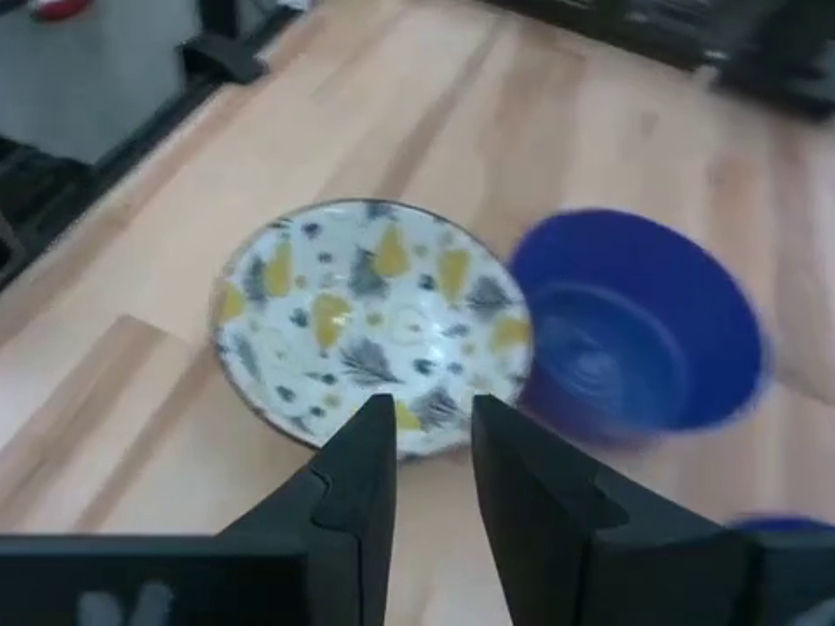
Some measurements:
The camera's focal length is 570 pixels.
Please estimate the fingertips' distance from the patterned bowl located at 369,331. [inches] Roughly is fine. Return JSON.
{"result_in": 6}
